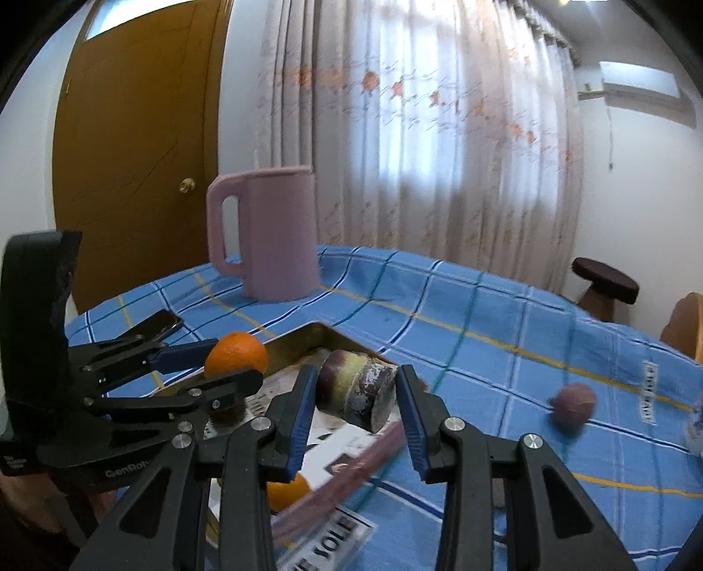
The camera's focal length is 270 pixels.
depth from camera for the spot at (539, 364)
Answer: 27.6 cm
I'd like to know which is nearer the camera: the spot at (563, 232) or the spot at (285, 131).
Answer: the spot at (285, 131)
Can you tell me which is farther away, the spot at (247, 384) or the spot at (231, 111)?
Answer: the spot at (231, 111)
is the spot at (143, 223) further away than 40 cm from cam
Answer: yep
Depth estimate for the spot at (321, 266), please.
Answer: 52.1 cm
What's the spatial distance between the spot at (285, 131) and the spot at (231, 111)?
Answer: 25.4 cm
